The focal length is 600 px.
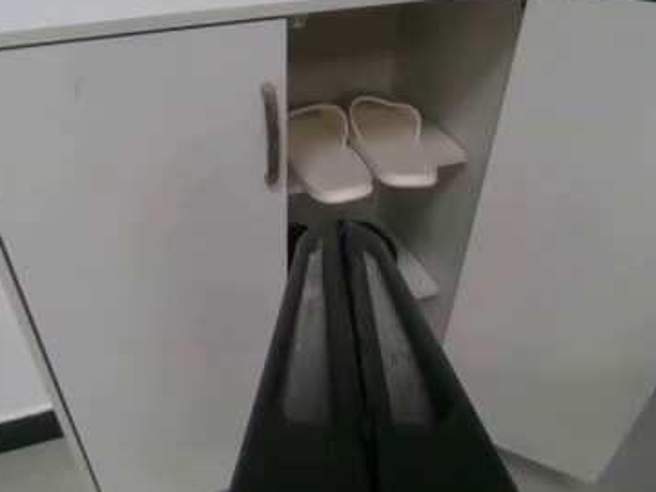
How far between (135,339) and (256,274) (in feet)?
0.373

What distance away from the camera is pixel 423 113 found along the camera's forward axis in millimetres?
663

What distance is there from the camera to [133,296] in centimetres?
46.1

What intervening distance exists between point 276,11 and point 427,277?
0.421 metres

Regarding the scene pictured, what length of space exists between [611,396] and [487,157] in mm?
291

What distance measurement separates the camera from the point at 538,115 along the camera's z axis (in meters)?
0.505

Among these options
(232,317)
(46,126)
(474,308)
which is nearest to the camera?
(46,126)

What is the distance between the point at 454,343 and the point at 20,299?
1.471ft

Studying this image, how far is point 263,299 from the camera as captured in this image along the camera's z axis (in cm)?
52.2

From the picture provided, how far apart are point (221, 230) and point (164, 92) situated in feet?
0.392

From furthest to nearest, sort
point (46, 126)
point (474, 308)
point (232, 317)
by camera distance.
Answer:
1. point (474, 308)
2. point (232, 317)
3. point (46, 126)

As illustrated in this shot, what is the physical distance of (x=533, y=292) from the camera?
1.974ft

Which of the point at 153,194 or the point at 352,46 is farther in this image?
the point at 352,46

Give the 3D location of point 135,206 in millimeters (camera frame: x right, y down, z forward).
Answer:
(-135, -28, 416)

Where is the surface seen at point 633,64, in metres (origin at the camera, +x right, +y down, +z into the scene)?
(0.223, -0.133, 0.460)

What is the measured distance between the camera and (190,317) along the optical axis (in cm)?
49.9

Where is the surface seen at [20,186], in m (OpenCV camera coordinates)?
(-0.196, -0.038, 0.372)

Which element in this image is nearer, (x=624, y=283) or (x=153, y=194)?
(x=153, y=194)

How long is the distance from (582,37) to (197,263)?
1.099 ft

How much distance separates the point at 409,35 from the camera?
666mm

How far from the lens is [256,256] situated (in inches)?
19.19

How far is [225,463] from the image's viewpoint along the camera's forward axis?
0.650m

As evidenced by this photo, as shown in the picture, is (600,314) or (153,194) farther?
(600,314)
